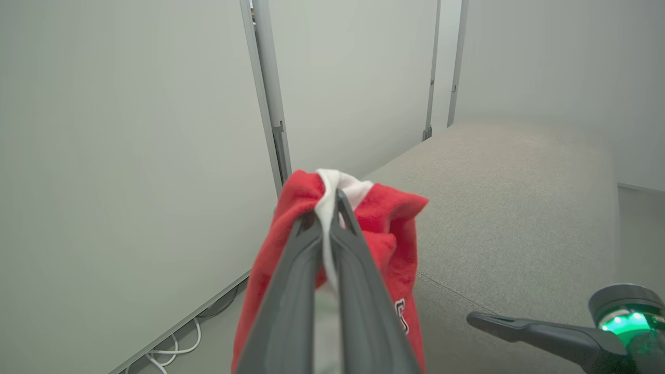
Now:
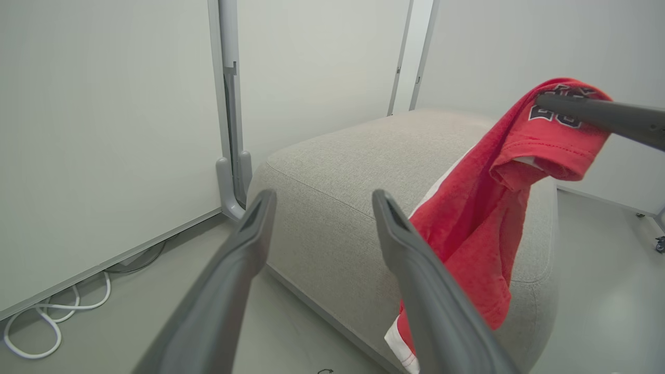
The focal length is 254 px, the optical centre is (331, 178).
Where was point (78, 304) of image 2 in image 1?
[177, 349]
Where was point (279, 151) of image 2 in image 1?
hidden
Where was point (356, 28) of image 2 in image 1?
[386, 57]
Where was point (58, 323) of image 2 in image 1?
[164, 366]
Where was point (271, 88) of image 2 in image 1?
[314, 134]
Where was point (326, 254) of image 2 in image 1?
hidden
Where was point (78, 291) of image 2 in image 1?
[175, 336]
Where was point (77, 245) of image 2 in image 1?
[173, 301]
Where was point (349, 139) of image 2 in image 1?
[395, 184]
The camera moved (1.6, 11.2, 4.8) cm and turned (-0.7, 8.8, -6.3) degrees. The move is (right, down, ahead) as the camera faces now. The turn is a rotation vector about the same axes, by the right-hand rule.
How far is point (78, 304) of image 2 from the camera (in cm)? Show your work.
Match in image 1: (177, 349)
Lens distortion: too large to triangulate
Depth by eye: about 54.7 cm
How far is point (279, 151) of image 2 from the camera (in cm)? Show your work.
Match in image 1: hidden, so can't triangulate
Depth by eye: about 57.2 cm
